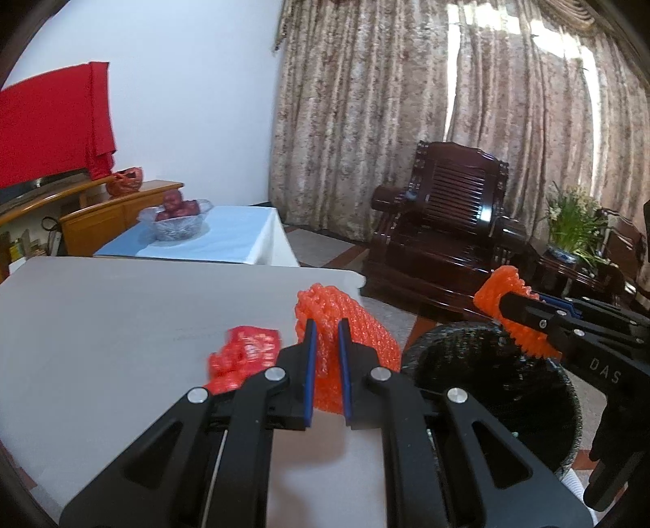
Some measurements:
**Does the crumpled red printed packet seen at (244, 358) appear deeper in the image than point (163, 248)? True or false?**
False.

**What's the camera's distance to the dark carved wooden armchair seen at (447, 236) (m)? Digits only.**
1.566

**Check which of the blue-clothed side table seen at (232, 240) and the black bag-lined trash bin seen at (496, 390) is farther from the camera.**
blue-clothed side table

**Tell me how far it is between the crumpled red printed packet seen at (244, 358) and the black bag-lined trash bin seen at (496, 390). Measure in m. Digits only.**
0.456

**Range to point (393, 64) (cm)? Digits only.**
149.0

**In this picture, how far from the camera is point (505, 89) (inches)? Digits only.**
44.9

